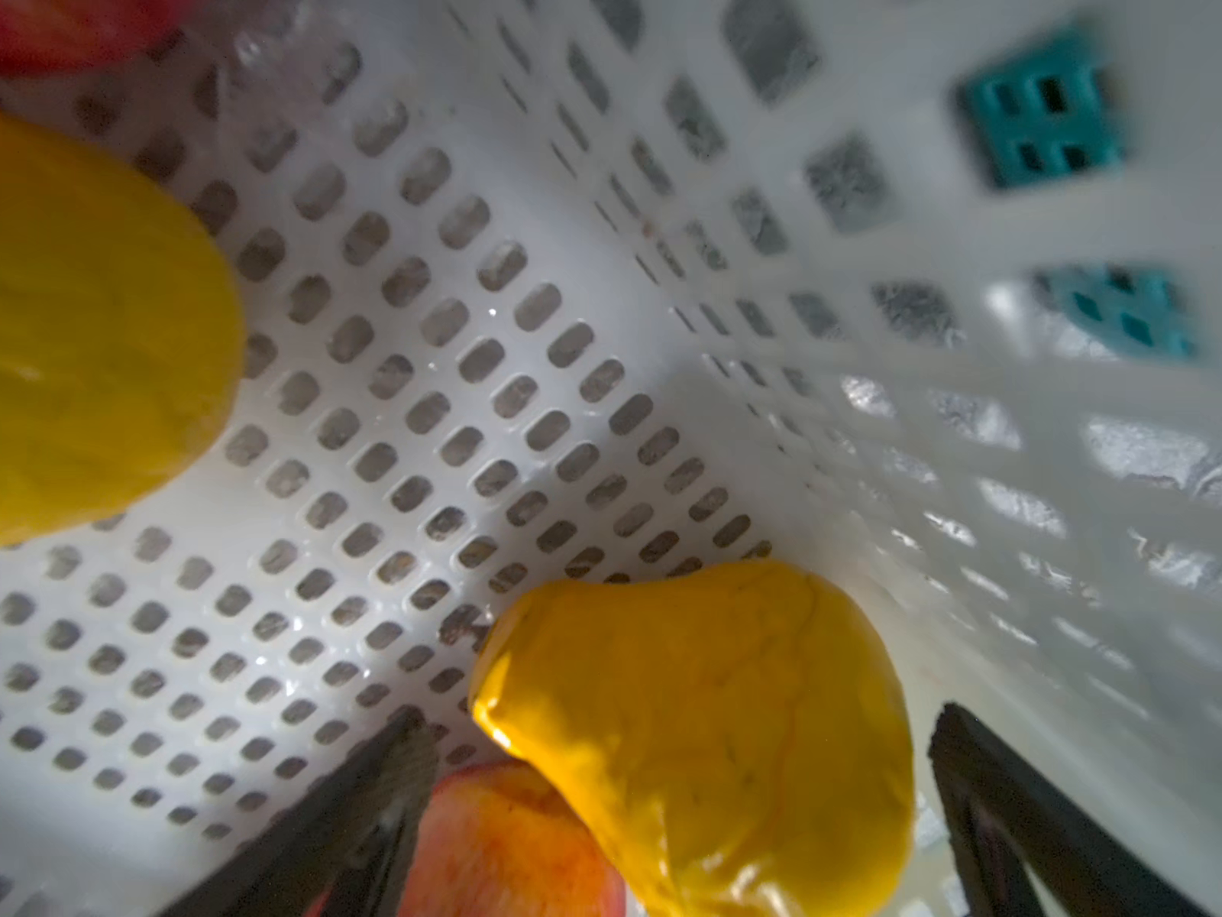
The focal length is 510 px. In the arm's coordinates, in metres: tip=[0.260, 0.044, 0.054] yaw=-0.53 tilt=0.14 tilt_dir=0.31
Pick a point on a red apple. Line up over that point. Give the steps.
Red apple: pixel (502, 842)
Going straight down, the gripper lands at: (682, 738)
Error right in the image: about -0.036 m
Error up in the image: about -0.027 m
Image right, in the arm's axes = (cos(yaw), sin(yaw)) = (cos(-0.53), sin(-0.53)) = (0.863, -0.506)
Image up, in the arm's axes = (-sin(yaw), cos(yaw)) = (0.506, 0.863)
Move = error right * image right + error up * image up = -0.036 * (0.863, -0.506) + (-0.027) * (0.506, 0.863) = (-0.045, -0.005) m
Goal = tip + move = (0.260, 0.044) + (-0.045, -0.005) = (0.215, 0.039) m
Distance to move = sqrt((-0.045)^2 + (-0.005)^2) = 0.045 m
Lined up already (within 0.02 m)? 0.045 >= 0.02, so no
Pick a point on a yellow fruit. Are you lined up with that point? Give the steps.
Yellow fruit: pixel (709, 716)
Going straight down, the gripper lands at: (682, 738)
Error right in the image: about 0.004 m
Error up in the image: about 0.014 m
Image right, in the arm's axes = (cos(yaw), sin(yaw)) = (cos(-0.53), sin(-0.53)) = (0.863, -0.506)
Image up, in the arm's axes = (-sin(yaw), cos(yaw)) = (0.506, 0.863)
Move = error right * image right + error up * image up = 0.004 * (0.863, -0.506) + 0.014 * (0.506, 0.863) = (0.011, 0.010) m
Goal = tip + move = (0.260, 0.044) + (0.011, 0.010) = (0.271, 0.054) m
Distance to move = sqrt(0.011^2 + 0.010^2) = 0.015 m
Lined up (within 0.02 m)? 0.015 < 0.02, so yes
